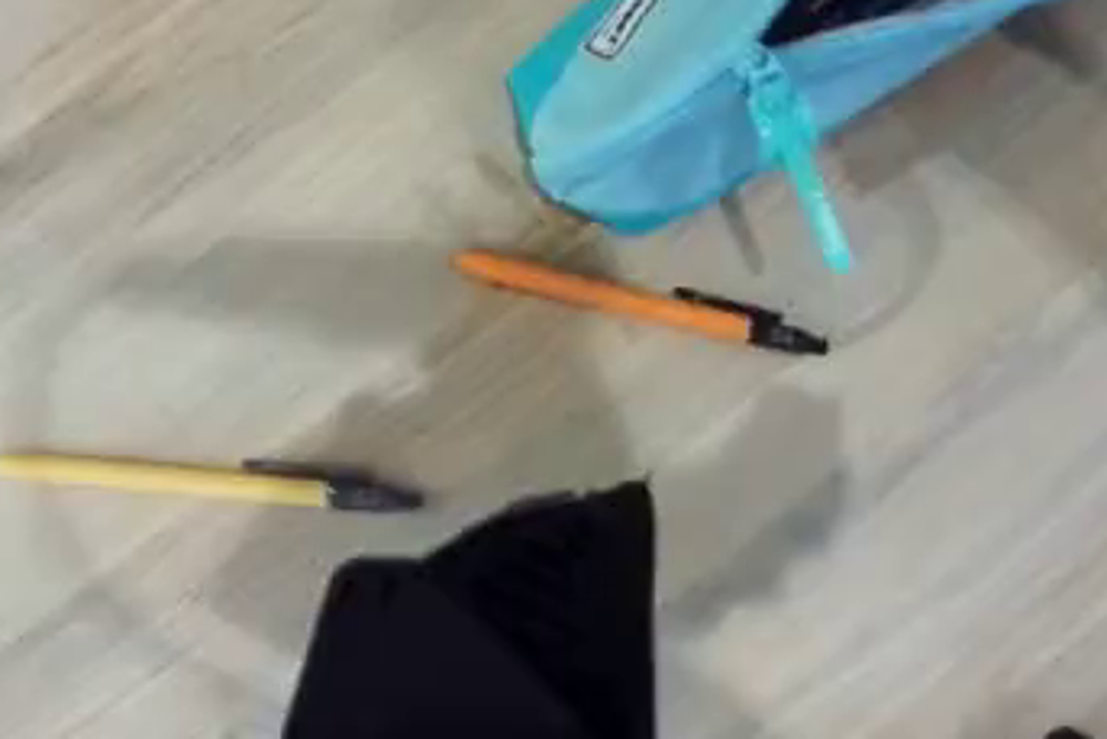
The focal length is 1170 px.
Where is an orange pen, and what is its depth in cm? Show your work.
Pixel: (637, 304)
Opposite edges: (453, 257), (827, 344)
Size in the image = √((827 - 453)² + (344 - 257)²) = 384 px
Physical size ≈ 14.8 cm
Depth = focal length × physical size / size in the image = 1170 × 14.8 / 384 = 45.1 cm
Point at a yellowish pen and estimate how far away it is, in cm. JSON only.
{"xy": [201, 482], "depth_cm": 41.7}
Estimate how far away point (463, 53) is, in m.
0.433
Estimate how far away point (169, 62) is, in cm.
41.2
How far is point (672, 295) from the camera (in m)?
0.454
